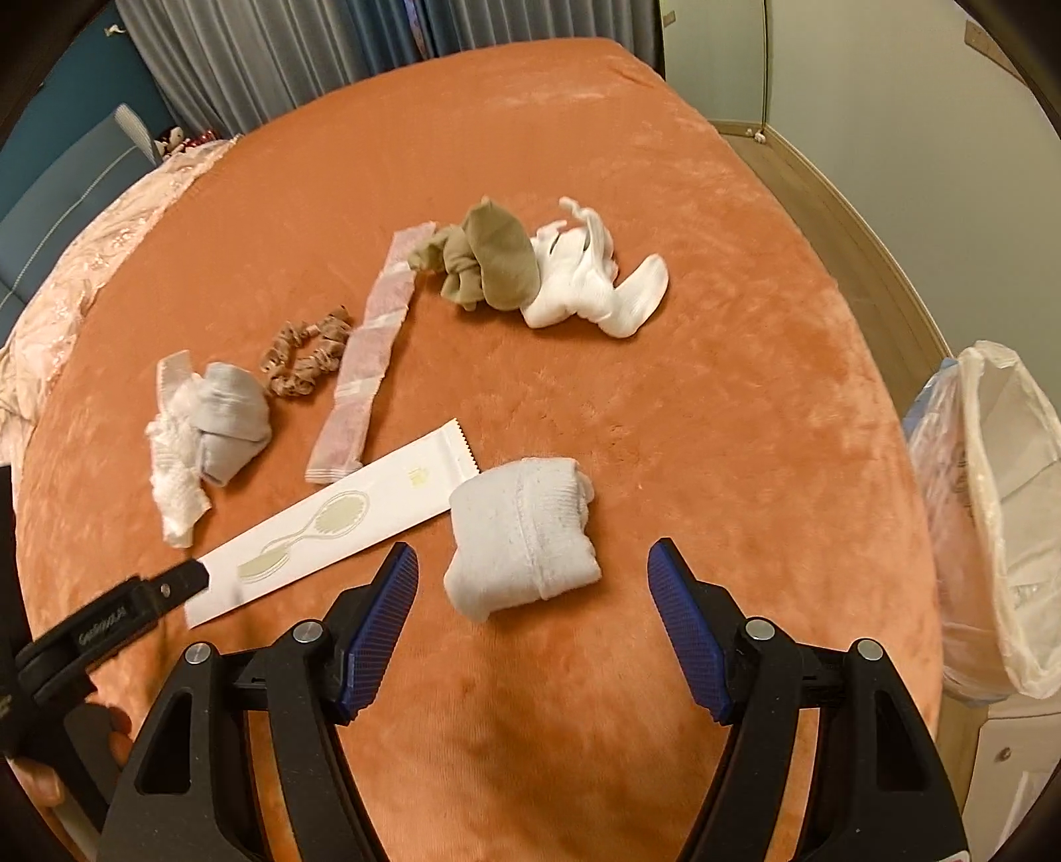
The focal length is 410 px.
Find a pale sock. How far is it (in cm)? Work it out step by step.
Pixel: (521, 516)
Edges: (454, 556), (587, 510)
Apparent span = √((587 - 454)² + (556 - 510)²) = 141 px
True span ≈ 5.2 cm
Depth = focal length · true span / apparent span = 410 · 5.2 / 141 = 15.1 cm
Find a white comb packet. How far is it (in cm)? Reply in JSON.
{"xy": [406, 486], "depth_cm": 19.7}
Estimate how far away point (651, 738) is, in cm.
13.0
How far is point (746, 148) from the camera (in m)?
1.228
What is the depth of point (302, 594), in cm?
18.0
